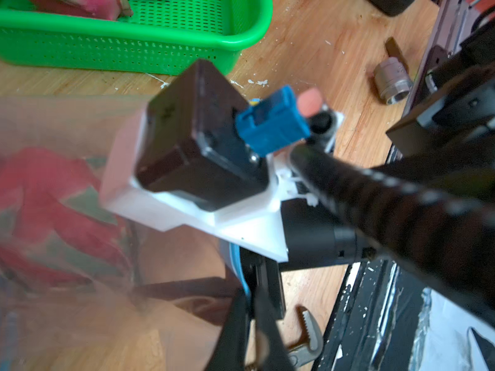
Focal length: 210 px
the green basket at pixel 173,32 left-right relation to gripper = left
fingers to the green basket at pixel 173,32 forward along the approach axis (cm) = 19.0
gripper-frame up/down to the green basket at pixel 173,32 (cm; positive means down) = -11.7
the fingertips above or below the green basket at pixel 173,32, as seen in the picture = below
